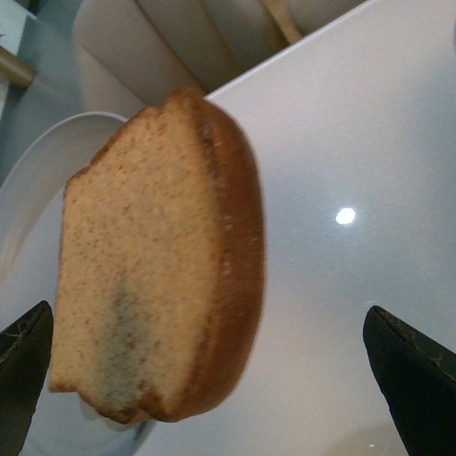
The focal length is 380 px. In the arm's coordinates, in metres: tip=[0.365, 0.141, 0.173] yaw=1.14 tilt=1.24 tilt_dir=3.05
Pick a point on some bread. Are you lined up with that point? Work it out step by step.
Bread: at (159, 275)
Spot straight below the gripper: (206, 316)
Offset right in the image ~ -0.021 m
Offset up in the image ~ 0.020 m
Image right, in the arm's axes = (cos(yaw), sin(yaw)) = (cos(1.14), sin(1.14)) = (0.418, 0.909)
Image up, in the arm's axes = (-sin(yaw), cos(yaw)) = (-0.909, 0.418)
Move = offset right * image right + offset up * image up = -0.021 * (0.418, 0.909) + 0.020 * (-0.909, 0.418) = (-0.027, -0.011) m
New position = tip + move = (0.365, 0.141) + (-0.027, -0.011) = (0.338, 0.130) m
Distance to move = sqrt((-0.027)**2 + (-0.011)**2) = 0.029 m
Lined up (within 0.02 m)? 0.029 >= 0.02, so no
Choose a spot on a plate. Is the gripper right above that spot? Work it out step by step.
Plate: at (16, 238)
Spot straight below the gripper: (206, 316)
Offset right in the image ~ -0.194 m
Offset up in the image ~ 0.114 m
Image right, in the arm's axes = (cos(yaw), sin(yaw)) = (cos(1.14), sin(1.14)) = (0.418, 0.909)
Image up, in the arm's axes = (-sin(yaw), cos(yaw)) = (-0.909, 0.418)
Move = offset right * image right + offset up * image up = -0.194 * (0.418, 0.909) + 0.114 * (-0.909, 0.418) = (-0.185, -0.129) m
New position = tip + move = (0.365, 0.141) + (-0.185, -0.129) = (0.180, 0.012) m
Distance to move = sqrt((-0.185)**2 + (-0.129)**2) = 0.226 m
Lined up (within 0.02 m)? 0.226 >= 0.02, so no
